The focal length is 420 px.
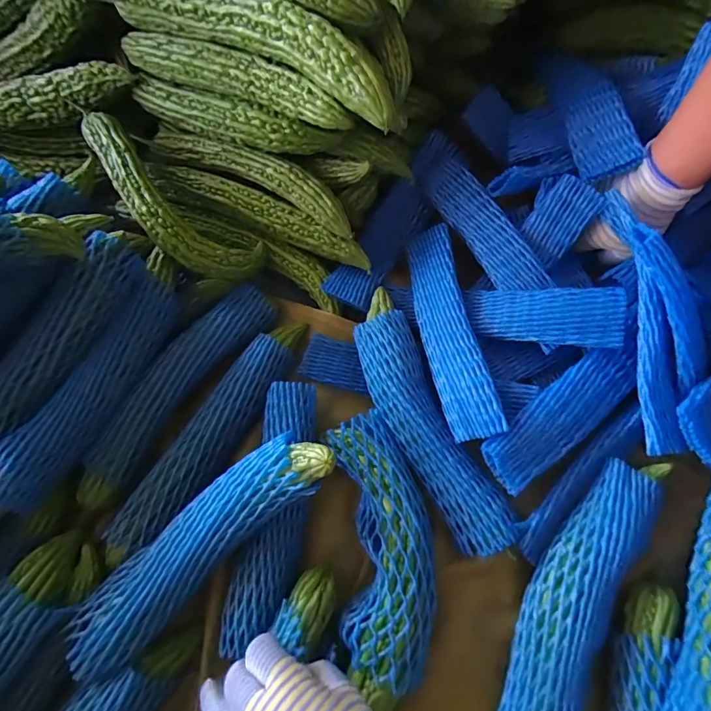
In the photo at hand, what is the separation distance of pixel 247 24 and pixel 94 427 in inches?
15.28

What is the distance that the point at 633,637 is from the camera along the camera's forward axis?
33.3 cm

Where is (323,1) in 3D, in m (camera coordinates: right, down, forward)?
(-0.028, -0.303, 0.358)

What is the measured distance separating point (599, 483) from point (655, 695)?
0.154m

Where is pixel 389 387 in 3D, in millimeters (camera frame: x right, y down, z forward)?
(31, 30, 393)

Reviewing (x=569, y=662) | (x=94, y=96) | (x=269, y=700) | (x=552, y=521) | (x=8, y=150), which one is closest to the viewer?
(x=269, y=700)

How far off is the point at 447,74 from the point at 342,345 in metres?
0.355

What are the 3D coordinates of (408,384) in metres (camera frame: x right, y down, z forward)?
(0.050, 0.027, 0.393)

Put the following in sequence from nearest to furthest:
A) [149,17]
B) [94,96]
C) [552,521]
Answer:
1. [552,521]
2. [149,17]
3. [94,96]

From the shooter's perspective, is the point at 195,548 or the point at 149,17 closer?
the point at 195,548

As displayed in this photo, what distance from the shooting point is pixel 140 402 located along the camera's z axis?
0.409m

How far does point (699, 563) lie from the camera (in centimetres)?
32.7

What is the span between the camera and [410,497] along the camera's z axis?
1.208ft

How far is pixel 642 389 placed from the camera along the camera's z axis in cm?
36.1

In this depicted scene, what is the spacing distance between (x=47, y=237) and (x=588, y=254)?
527 millimetres

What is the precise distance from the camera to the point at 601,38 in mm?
468

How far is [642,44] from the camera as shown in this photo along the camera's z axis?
0.458 m

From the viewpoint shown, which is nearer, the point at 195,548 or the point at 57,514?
the point at 195,548

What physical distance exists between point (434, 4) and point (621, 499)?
19.66 inches

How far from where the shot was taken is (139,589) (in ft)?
1.116

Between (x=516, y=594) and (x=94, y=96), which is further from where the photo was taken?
(x=94, y=96)

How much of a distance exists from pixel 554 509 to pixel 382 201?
37.0cm

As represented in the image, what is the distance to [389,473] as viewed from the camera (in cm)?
37.5
